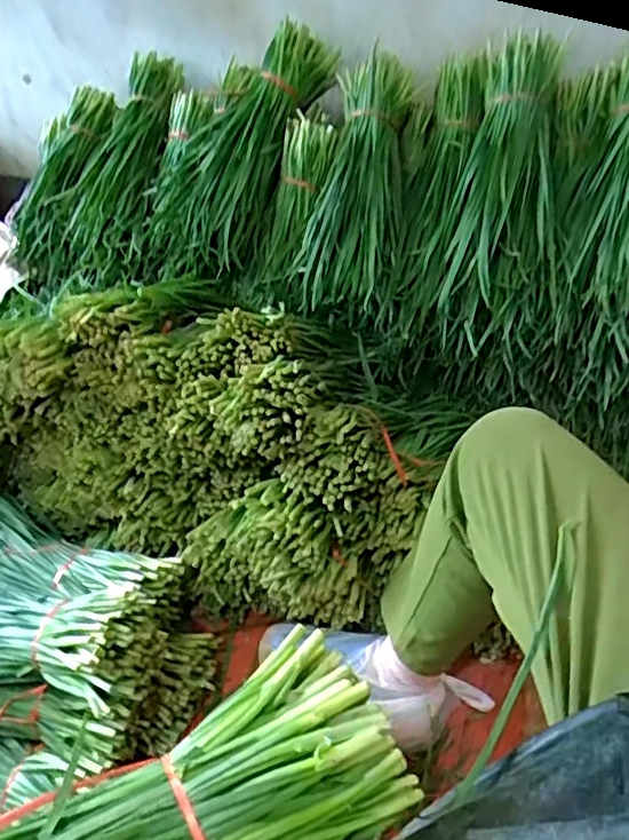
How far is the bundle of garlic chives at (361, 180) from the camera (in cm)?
101.2
